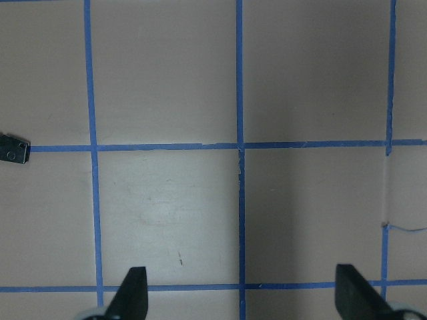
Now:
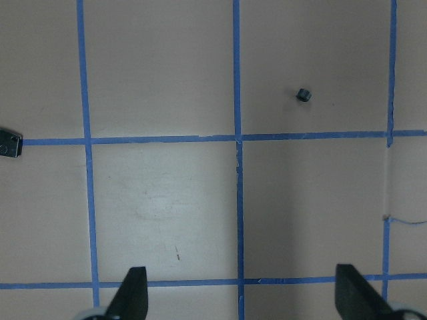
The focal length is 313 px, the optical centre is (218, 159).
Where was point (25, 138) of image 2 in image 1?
[32, 144]
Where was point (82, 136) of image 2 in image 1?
[88, 143]
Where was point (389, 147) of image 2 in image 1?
[388, 155]
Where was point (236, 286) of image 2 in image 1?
[237, 291]
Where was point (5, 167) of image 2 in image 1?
[12, 173]
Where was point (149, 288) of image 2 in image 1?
[152, 292]
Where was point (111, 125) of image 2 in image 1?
[117, 133]
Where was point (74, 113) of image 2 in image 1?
[81, 120]
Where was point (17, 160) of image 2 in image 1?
[25, 166]
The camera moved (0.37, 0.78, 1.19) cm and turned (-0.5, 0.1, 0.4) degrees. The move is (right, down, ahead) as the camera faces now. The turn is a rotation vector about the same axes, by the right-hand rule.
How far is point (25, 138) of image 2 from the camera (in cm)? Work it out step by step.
In image 1: (32, 144)
Lens distortion: small
With the camera's turn undone = (32, 144) rotated by (0.5, -0.1, -0.4) degrees = (31, 143)
Shift in x = 31 − 25 = 6 px, too small to triangulate
Depth by eye ≈ 49.2 cm
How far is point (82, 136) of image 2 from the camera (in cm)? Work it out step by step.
In image 1: (88, 143)
Lens distortion: small
With the camera's turn undone = (88, 143) rotated by (0.5, -0.1, -0.4) degrees = (87, 141)
Shift in x = 87 − 82 = 5 px, too small to triangulate
Depth by eye ≈ 49.3 cm
